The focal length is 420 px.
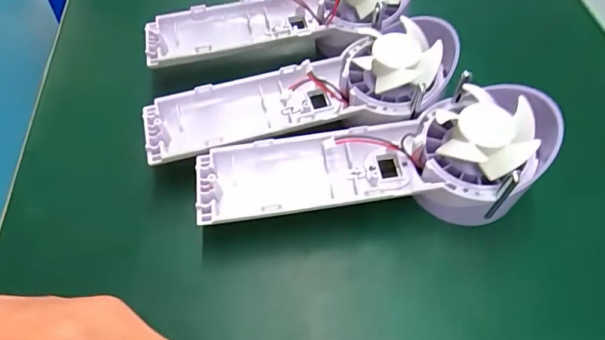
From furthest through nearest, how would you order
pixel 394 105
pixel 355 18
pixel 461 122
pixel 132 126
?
pixel 132 126, pixel 355 18, pixel 394 105, pixel 461 122

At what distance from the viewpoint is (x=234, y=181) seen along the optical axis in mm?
224

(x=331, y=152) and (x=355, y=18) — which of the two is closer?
(x=331, y=152)

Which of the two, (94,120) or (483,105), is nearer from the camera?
(483,105)

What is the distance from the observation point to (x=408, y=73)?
22.5cm

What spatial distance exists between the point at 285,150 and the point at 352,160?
0.036 m

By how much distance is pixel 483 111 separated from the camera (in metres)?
0.211

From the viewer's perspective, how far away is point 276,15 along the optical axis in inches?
11.32

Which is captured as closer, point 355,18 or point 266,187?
point 266,187

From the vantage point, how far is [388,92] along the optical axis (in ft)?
0.760

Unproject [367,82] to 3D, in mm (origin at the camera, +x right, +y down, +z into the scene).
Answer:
(38, -51, 245)

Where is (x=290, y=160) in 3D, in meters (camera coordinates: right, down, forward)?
(-0.007, -0.005, 0.225)

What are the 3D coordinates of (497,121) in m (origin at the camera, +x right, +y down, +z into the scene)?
(0.095, -0.024, 0.206)

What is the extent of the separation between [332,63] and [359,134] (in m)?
0.058

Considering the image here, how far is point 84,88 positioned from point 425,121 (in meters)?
0.887

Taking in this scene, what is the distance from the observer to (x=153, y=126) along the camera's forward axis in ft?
0.743

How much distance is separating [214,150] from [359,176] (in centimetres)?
7.7

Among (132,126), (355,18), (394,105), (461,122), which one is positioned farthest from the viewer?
(132,126)

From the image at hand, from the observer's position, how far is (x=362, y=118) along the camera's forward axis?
23.3 centimetres

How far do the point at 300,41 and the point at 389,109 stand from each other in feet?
0.270

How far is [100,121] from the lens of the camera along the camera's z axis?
0.912 m

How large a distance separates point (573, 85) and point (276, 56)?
2.389ft

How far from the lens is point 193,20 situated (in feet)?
0.932
